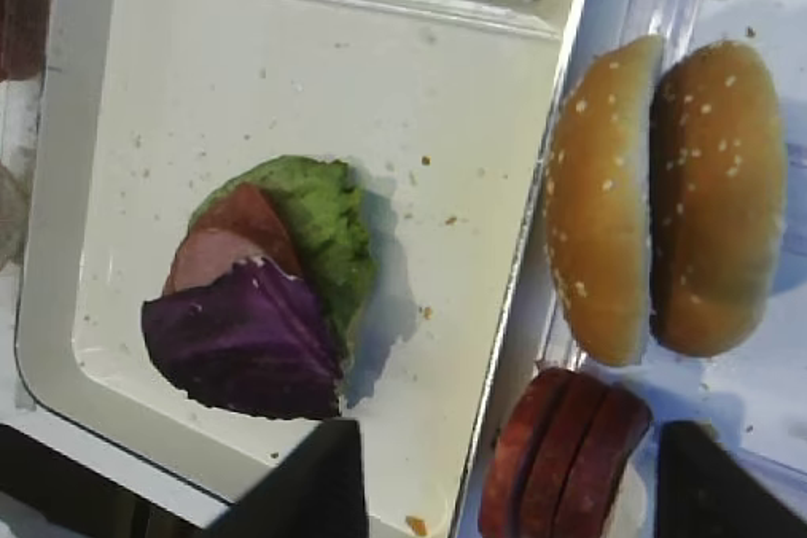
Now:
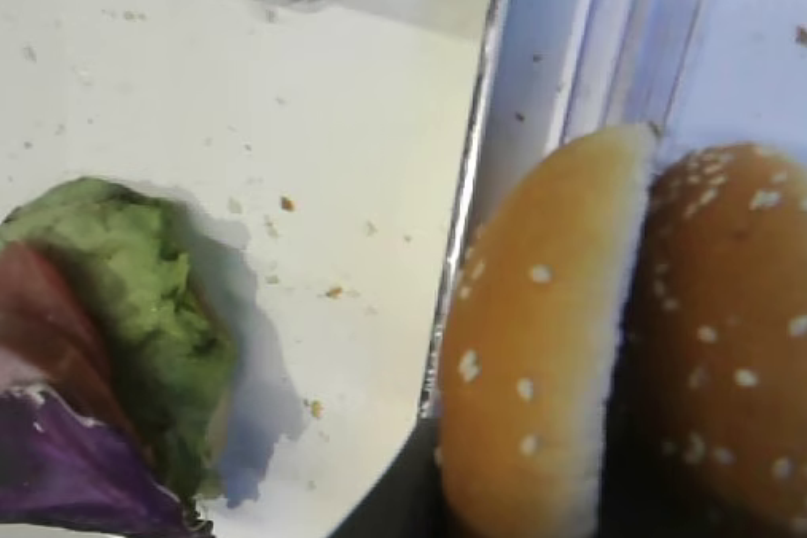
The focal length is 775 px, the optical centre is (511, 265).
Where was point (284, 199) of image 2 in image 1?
[424, 158]
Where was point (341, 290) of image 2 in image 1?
[456, 218]
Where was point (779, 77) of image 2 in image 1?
hidden
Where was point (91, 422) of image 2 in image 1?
[293, 277]
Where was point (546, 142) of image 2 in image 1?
hidden
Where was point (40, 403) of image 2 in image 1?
[260, 265]
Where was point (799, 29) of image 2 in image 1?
[748, 28]
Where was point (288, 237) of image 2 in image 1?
[423, 185]
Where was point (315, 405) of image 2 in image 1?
[427, 310]
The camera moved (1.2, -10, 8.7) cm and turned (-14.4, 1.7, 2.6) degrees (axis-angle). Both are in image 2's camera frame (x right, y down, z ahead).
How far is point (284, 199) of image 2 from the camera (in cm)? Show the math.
Same point in image 1: (424, 158)
Lens distortion: small
Without the rotation = (424, 158) rotated by (14.4, -1.7, -2.6) degrees = (384, -48)
Shift in y = -48 - 199 = -247 px
Pixels from centre = -48 - 265 = -313 px
Depth = (focal length · move down - pixels from centre · move ahead) / shift = (775 · (-10) - (-313) · 8.7) / (-247) = (-7750 - (-2723.1)) / (-247) = -5026.9 / (-247) = 20.4 cm
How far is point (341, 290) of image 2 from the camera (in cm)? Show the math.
Same point in image 1: (456, 218)
Lens distortion: small
Without the rotation = (456, 218) rotated by (14.4, -1.7, -2.6) degrees = (423, 18)
Shift in y = 18 - 290 = -272 px
Pixels from centre = 18 - 265 = -247 px
Depth = (focal length · move down - pixels from centre · move ahead) / shift = (775 · (-10) - (-247) · 8.7) / (-272) = (-7750 - (-2148.9)) / (-272) = -5601.1 / (-272) = 20.6 cm
